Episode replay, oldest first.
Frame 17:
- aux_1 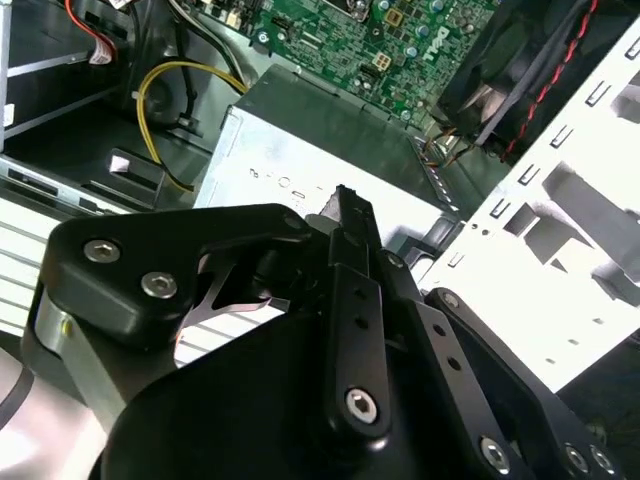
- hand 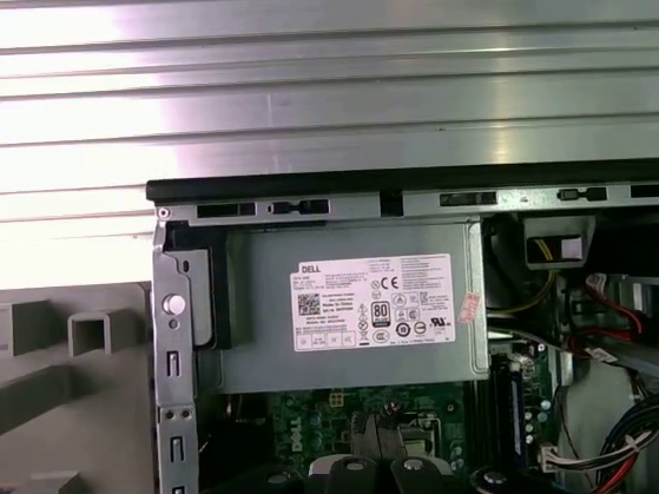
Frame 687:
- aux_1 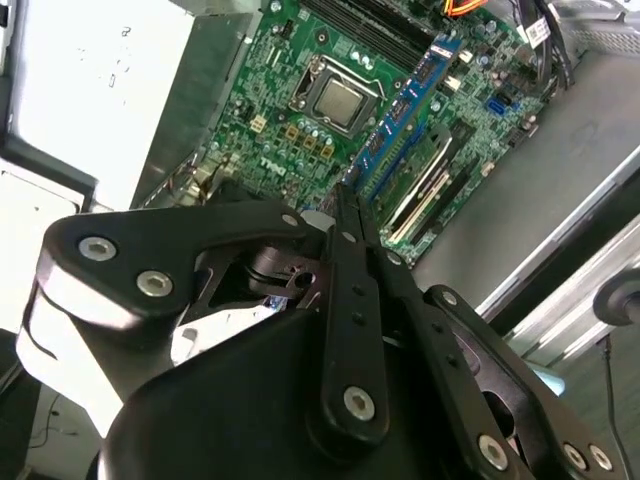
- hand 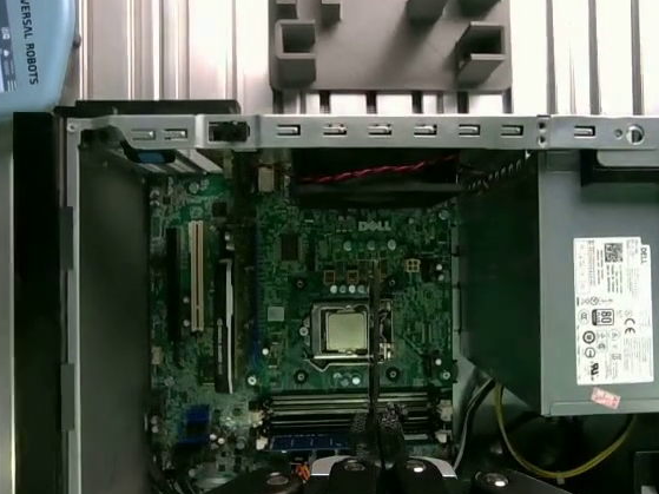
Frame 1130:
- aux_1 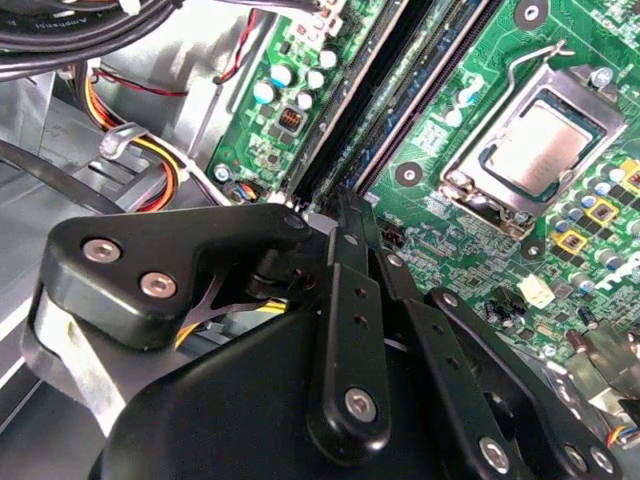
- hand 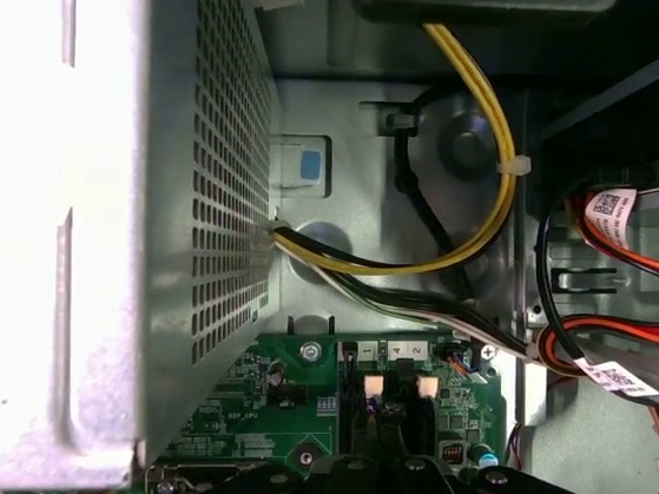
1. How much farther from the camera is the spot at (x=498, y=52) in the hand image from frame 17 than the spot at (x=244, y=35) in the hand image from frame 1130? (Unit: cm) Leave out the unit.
27.7
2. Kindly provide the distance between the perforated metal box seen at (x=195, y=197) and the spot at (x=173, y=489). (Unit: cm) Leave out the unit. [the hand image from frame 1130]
16.2
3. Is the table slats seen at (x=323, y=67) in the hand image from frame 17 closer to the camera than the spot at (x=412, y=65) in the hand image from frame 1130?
No.
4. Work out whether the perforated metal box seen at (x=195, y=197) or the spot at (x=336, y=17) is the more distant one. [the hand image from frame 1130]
spot at (x=336, y=17)
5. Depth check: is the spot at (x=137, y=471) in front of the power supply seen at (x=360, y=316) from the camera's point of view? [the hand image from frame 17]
No.
